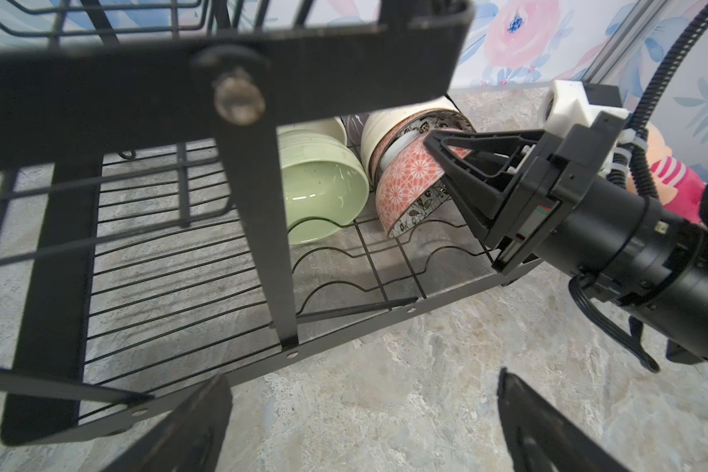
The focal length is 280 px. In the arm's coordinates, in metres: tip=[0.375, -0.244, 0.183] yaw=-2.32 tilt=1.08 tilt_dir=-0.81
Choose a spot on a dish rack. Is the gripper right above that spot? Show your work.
Dish rack: pixel (145, 84)
Going straight down, the gripper lands at: (342, 413)
Gap right in the picture ≈ -0.045 m
Gap up in the picture ≈ 0.029 m
Picture right, in the arm's axes = (cos(yaw), sin(yaw)) = (cos(-2.32), sin(-2.32)) = (-0.681, -0.732)
Picture up, in the arm's axes = (-sin(yaw), cos(yaw)) = (0.732, -0.681)
Move = gap right * picture right + gap up * picture up = -0.045 * (-0.681, -0.732) + 0.029 * (0.732, -0.681) = (0.052, 0.013) m
Target = tip + move = (0.375, -0.244) + (0.052, 0.013) = (0.427, -0.231) m
Distance to move = sqrt(0.052^2 + 0.013^2) = 0.054 m
Lined up (within 0.02 m)? 0.054 >= 0.02, so no
